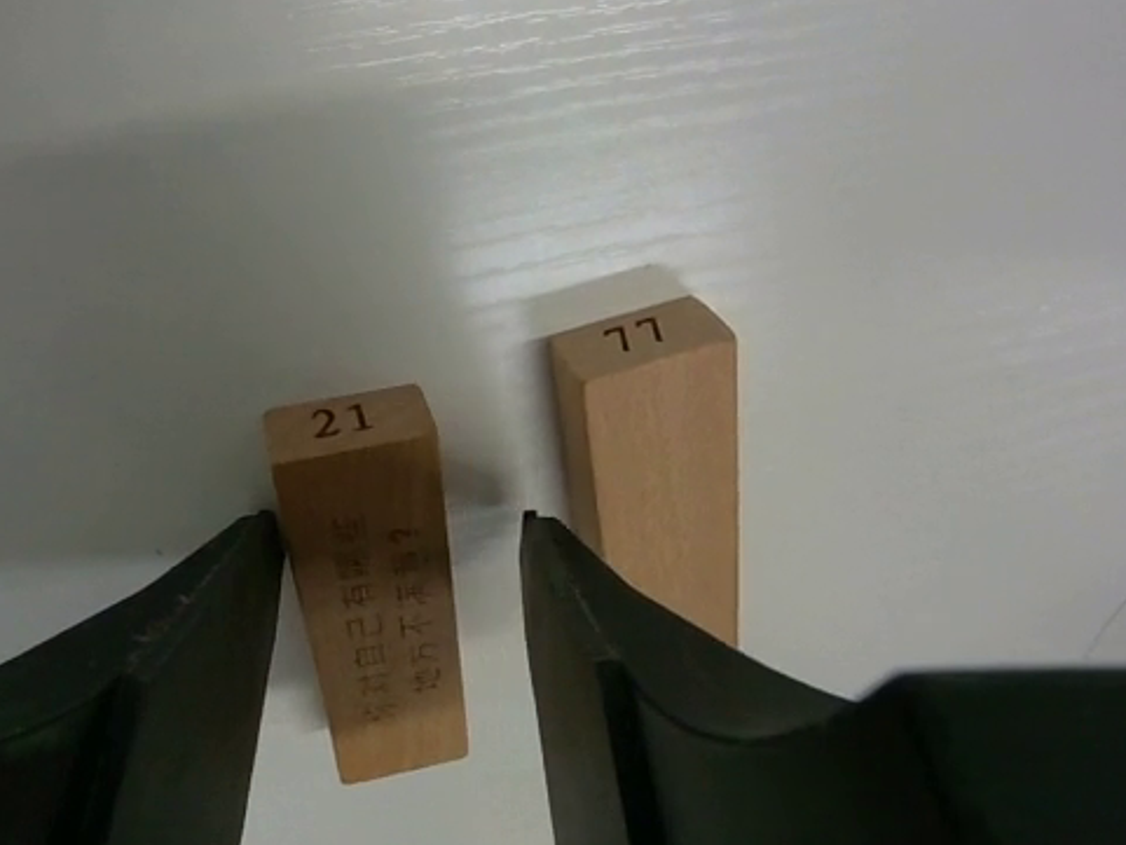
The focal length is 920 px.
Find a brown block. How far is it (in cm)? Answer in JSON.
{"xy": [356, 462], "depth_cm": 13.0}
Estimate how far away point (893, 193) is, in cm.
14.1
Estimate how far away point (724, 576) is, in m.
0.161
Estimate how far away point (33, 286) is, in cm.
12.0
